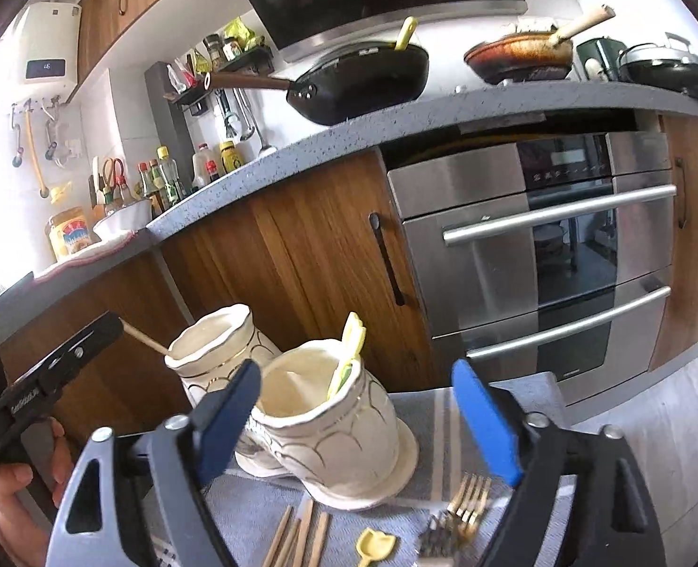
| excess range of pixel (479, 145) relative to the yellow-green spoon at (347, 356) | 18.5 centimetres |
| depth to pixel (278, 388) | 19.3 centimetres |
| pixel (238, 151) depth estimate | 93.3 centimetres |
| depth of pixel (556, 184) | 34.5 centimetres |
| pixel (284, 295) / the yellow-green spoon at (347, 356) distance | 34.3 centimetres |
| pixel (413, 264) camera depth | 44.2 centimetres |
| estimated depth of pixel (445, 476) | 18.3 centimetres |
